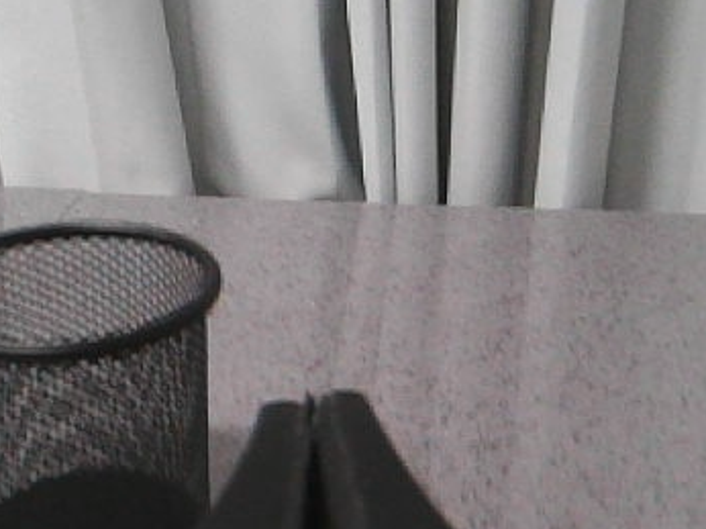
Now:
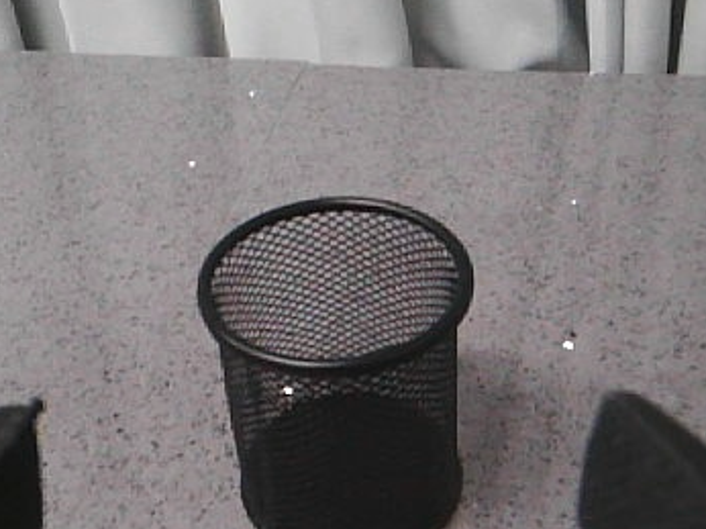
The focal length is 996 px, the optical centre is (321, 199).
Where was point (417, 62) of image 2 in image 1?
[198, 193]
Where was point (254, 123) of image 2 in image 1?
hidden
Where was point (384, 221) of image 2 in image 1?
[132, 245]
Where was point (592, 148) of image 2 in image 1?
[366, 258]
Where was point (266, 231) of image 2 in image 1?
[0, 254]
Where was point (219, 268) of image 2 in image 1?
out of view
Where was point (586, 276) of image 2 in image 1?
[356, 361]
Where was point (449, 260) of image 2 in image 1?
[198, 270]
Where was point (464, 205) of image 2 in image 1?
[237, 303]
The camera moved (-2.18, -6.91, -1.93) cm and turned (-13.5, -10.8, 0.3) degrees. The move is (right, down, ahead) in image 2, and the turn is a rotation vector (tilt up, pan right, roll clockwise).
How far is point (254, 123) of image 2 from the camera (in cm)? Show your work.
Match in image 1: hidden, so can't triangulate
Depth ≈ 61.0 cm
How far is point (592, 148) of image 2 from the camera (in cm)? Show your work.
Match in image 1: (366, 258)
Lens distortion: small
With the camera's turn undone = (366, 258) rotated by (13.5, 10.8, -0.3) degrees = (561, 18)
Parallax in y = 18 - 148 = -130 px
Pixels from centre = 18 - 199 = -181 px
Depth = (focal length * move down - pixels from centre * move ahead) / parallax = (996 * (-6.91) - (-181) * (-1.93)) / (-130) = (-6882.36 - 349.33) / (-130) = -7231.69 / (-130) = 55.6 cm
